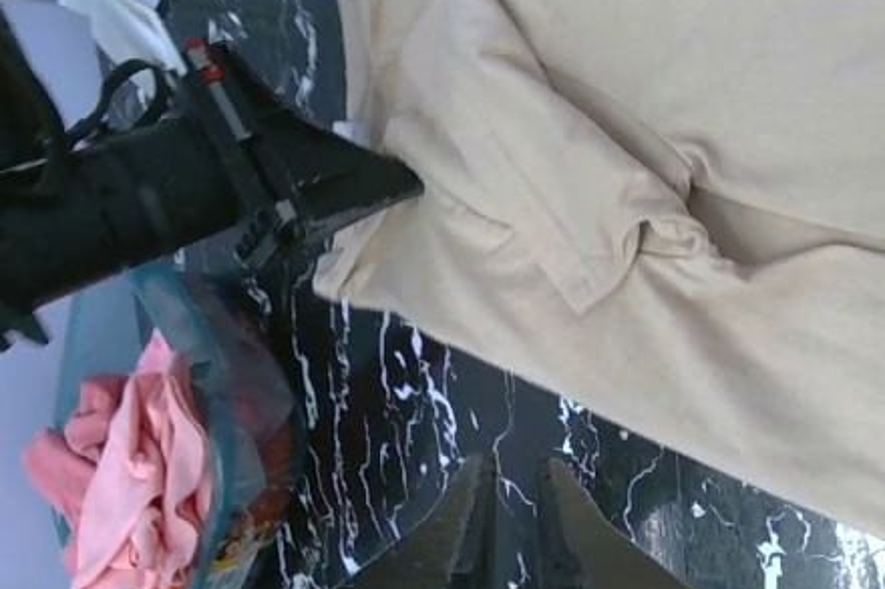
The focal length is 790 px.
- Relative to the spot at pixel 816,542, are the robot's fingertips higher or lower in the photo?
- higher
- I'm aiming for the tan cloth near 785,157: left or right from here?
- right
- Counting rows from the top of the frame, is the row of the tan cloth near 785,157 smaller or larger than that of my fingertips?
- smaller
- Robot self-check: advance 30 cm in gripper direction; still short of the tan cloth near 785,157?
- no
